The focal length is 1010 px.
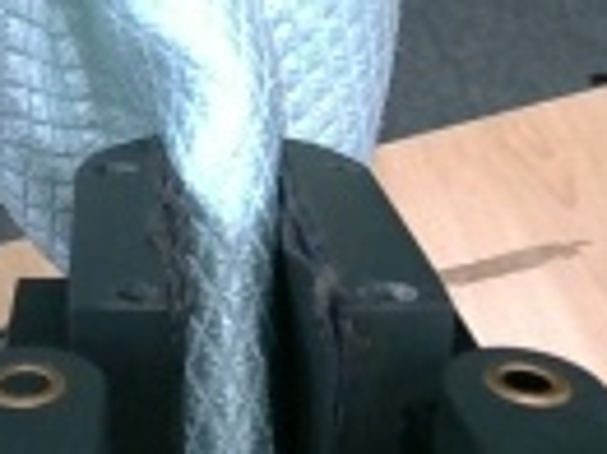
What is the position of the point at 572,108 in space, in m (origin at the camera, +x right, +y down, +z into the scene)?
(0.122, -0.056, 0.492)

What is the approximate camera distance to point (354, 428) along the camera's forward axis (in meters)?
0.08

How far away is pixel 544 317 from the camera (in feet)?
1.43

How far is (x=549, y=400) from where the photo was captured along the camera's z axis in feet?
0.24

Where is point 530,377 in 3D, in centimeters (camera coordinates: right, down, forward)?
(1.6, 1.1, 7.6)

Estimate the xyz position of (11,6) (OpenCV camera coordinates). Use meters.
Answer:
(-0.028, -0.021, 0.093)

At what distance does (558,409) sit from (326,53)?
54 millimetres

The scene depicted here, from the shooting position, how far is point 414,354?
7.7 centimetres

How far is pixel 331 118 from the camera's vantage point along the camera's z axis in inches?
4.44

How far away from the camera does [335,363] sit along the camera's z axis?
0.08 meters

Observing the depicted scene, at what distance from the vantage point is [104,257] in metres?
0.08

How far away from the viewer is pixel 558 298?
442 millimetres

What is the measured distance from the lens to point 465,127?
1.601 feet

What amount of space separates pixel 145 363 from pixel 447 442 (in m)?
0.02

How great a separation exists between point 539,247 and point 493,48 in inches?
35.69

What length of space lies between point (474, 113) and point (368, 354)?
1214mm
